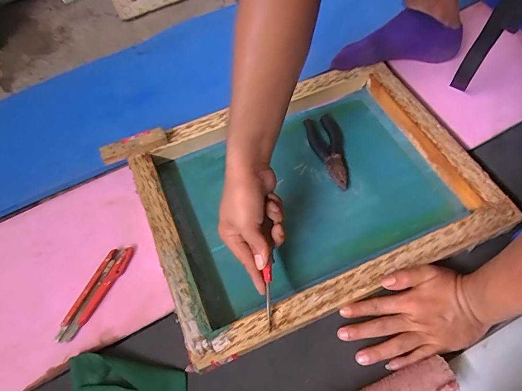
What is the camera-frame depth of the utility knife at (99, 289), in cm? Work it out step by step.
Edge pixels: (126, 247), (59, 342)
Actual size parallel to the image plane ≈ 16.7 cm
Size in pixels = sqrt((126 - 59)^2 + (342 - 247)^2) = 116 px
Focal length ≈ 360 px
Depth = focal length * actual size / size in pixels = 360 * 16.7 / 116 = 51.8 cm
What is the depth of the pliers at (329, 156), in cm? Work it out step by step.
Edge pixels: (323, 114), (343, 191)
Actual size parallel to the image plane ≈ 13.3 cm
Size in pixels = sqrt((343 - 323)^2 + (191 - 114)^2) = 80 px
Depth = focal length * actual size / size in pixels = 360 * 13.3 / 80 = 59.9 cm
